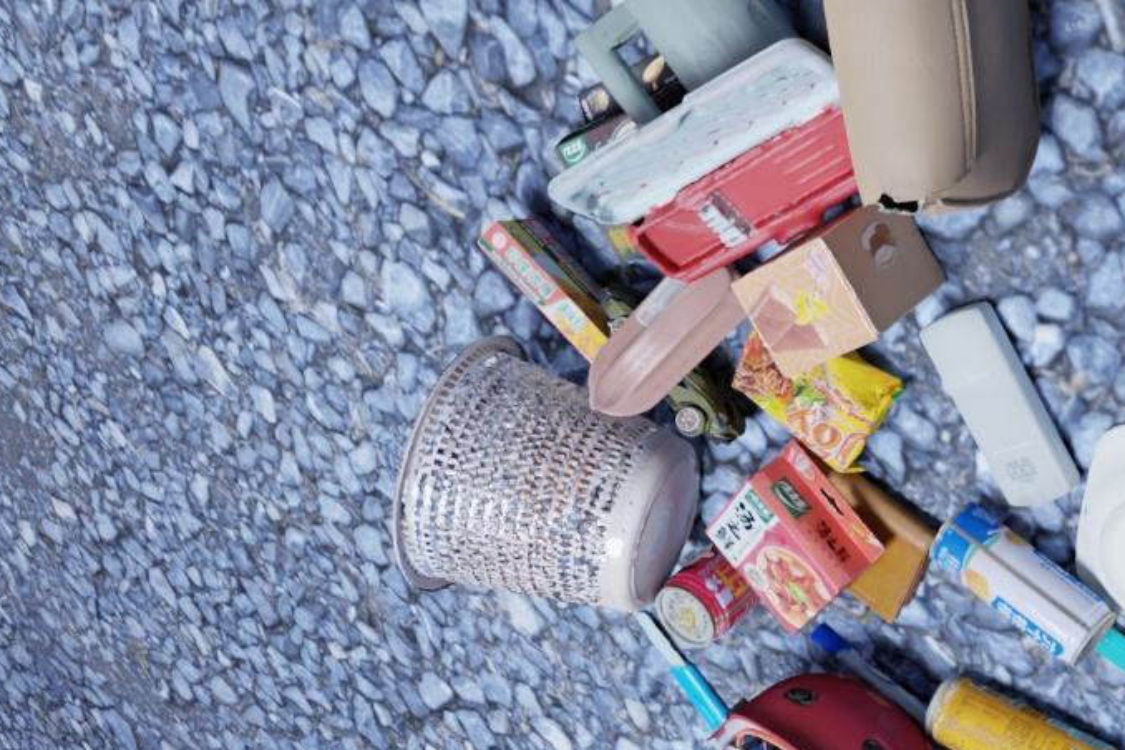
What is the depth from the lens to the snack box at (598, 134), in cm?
111.6
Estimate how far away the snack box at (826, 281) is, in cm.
103.7
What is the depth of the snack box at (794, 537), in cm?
119.3
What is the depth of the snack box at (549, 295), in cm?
121.4
